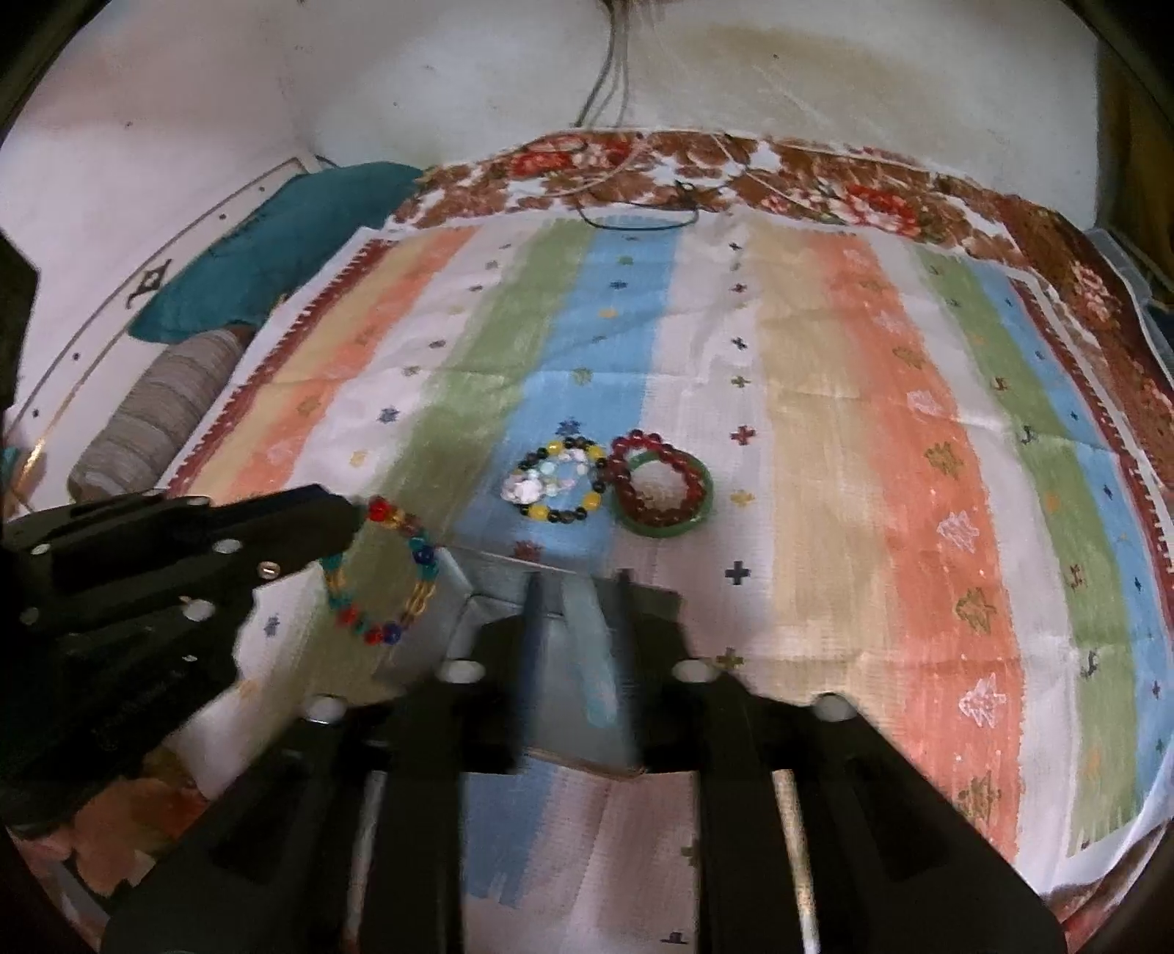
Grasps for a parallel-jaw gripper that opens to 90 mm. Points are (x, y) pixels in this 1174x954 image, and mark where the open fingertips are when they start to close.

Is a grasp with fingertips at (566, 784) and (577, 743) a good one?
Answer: Yes

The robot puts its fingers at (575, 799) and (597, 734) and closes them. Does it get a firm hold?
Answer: Yes

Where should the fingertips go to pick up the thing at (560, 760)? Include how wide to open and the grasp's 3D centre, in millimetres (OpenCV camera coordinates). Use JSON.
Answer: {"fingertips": [[584, 790], [595, 744]], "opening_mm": 27, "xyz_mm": [2, 151, 203]}

